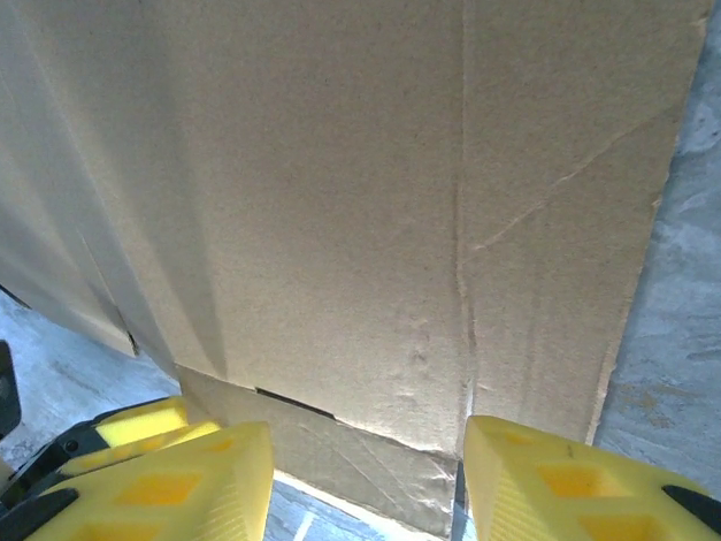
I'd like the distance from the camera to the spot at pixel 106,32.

~5.7 in

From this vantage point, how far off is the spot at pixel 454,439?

~6.2 in

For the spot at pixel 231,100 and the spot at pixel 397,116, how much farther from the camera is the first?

~0.9 in

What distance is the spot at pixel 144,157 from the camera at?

~6.6 in

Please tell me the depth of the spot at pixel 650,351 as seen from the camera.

~4.1 in

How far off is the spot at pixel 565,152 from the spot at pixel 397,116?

~1.5 in

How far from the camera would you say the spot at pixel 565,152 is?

~3.6 in

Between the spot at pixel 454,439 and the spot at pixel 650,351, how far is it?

~3.0 in

